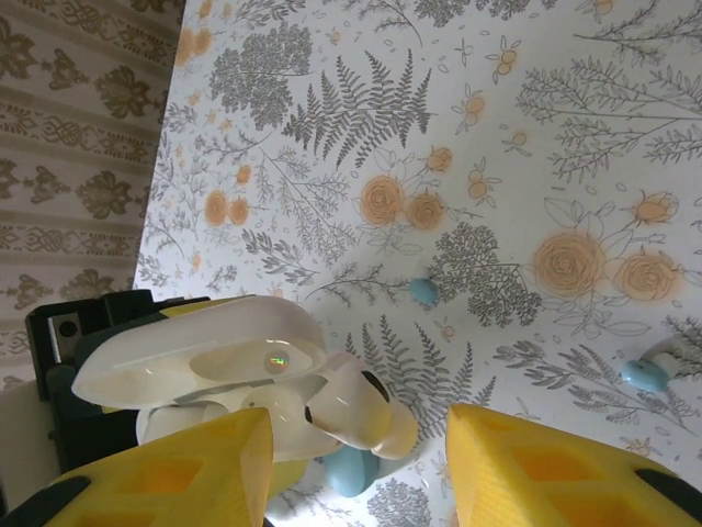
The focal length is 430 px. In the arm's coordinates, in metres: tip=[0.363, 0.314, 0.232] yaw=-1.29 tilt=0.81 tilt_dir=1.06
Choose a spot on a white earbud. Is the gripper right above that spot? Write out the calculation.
White earbud: pixel (353, 410)
Where the gripper would land: (375, 420)
Gap right in the picture ≈ -0.005 m
Gap up in the picture ≈ 0.001 m
Picture right, in the arm's axes = (cos(yaw), sin(yaw)) = (cos(-1.29), sin(-1.29)) = (0.277, -0.961)
Picture up, in the arm's axes = (-sin(yaw), cos(yaw)) = (0.961, 0.277)
Move = gap right · picture right + gap up · picture up = -0.005 · (0.277, -0.961) + 0.001 · (0.961, 0.277) = (0.000, 0.005) m
Target = tip + move = (0.363, 0.314) + (0.000, 0.005) = (0.363, 0.319) m
Distance to move = √(0.000² + 0.005²) = 0.005 m
Lined up (within 0.02 m)? 0.005 < 0.02, so yes
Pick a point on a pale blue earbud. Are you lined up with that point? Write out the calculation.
Pale blue earbud: pixel (423, 291)
Where the gripper would land: (375, 420)
Gap right in the picture ≈ -0.087 m, ignoring height (the point only appears right of the landing spot because of the viewpoint)
Gap up in the picture ≈ 0.037 m
Picture right, in the arm's axes = (cos(yaw), sin(yaw)) = (cos(-1.29), sin(-1.29)) = (0.277, -0.961)
Picture up, in the arm's axes = (-sin(yaw), cos(yaw)) = (0.961, 0.277)
Move = gap right · picture right + gap up · picture up = -0.087 · (0.277, -0.961) + 0.037 · (0.961, 0.277) = (0.011, 0.094) m
Target = tip + move = (0.363, 0.314) + (0.011, 0.094) = (0.374, 0.408) m
Distance to move = √(0.011² + 0.094²) = 0.095 m
Lined up (within 0.02 m)? 0.095 ≥ 0.02, so no
